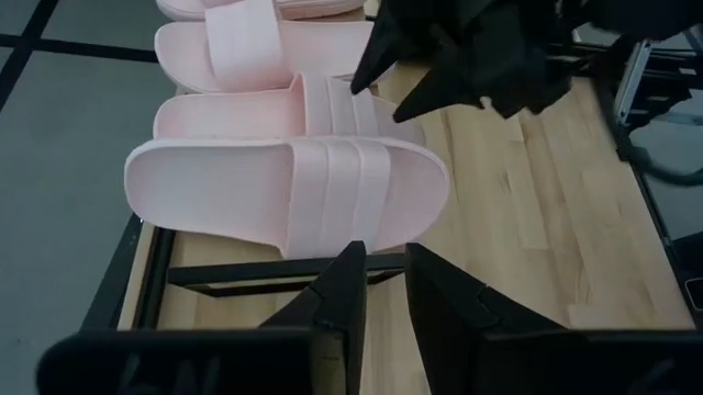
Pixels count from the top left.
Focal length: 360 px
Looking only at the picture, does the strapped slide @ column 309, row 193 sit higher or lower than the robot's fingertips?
higher

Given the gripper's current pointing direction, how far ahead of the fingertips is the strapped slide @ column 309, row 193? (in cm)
16.9

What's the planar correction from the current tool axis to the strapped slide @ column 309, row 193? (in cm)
4.6 left, then 3.5 down

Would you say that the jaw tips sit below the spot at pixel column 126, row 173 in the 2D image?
yes

